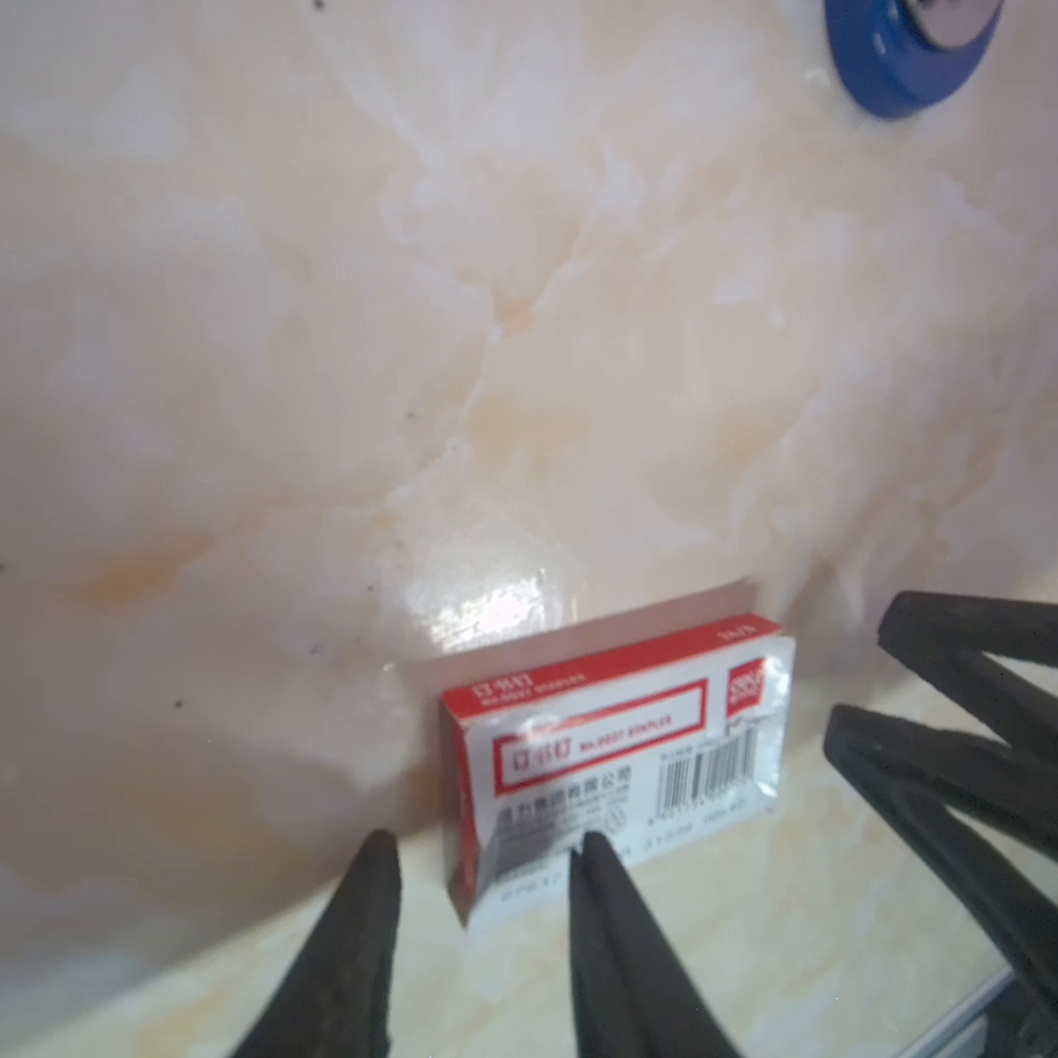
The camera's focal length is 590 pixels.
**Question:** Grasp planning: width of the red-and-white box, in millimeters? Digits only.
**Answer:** 39

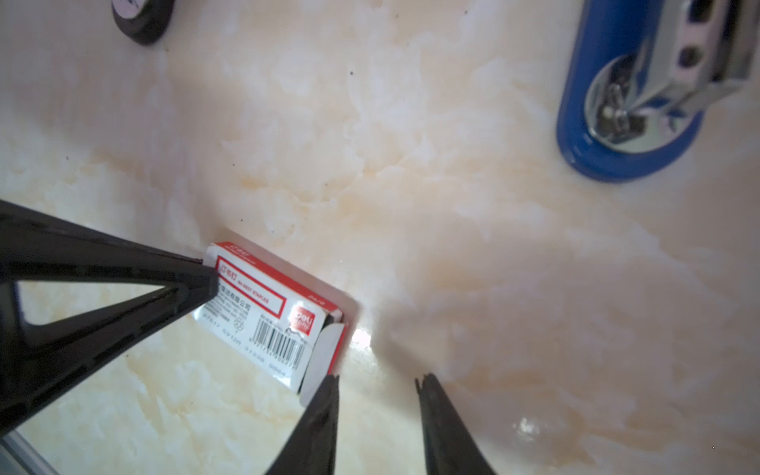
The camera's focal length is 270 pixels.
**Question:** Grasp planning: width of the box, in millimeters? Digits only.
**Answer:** 43

